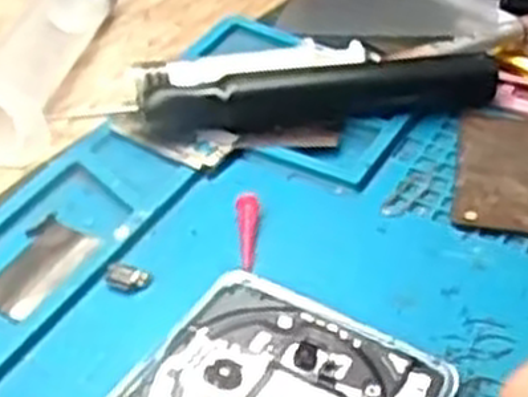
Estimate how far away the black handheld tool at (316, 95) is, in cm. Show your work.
Edges: (138, 118), (499, 79)
Actual size across the line of sight ≈ 12.4 cm
Size in pixels = √((499 - 138)² + (118 - 79)²) = 363 px
Focal length ≈ 1040 px
Distance from the camera = focal length × actual size / size in pixels = 1040 × 12.4 / 363 = 35.5 cm
